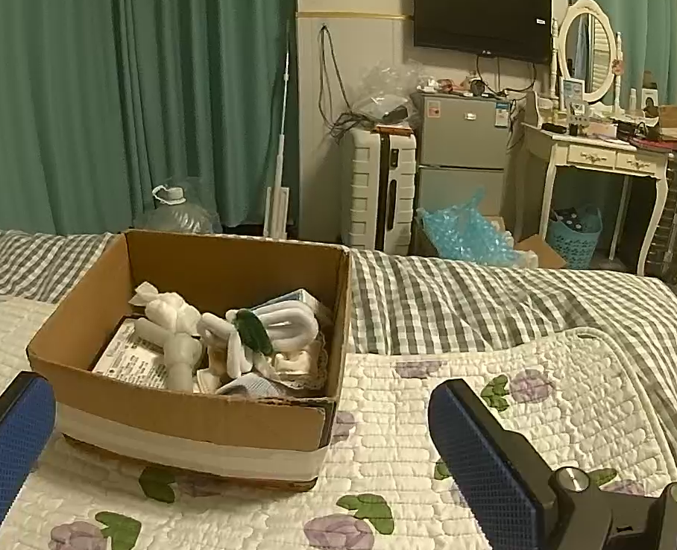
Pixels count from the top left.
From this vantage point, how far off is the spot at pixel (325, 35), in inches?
77.0in
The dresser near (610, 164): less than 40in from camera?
no
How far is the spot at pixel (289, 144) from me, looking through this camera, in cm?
218.3cm
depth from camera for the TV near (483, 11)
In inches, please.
72.4in
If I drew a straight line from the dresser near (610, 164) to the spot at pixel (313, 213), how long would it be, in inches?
58.8in
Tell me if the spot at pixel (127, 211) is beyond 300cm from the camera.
no
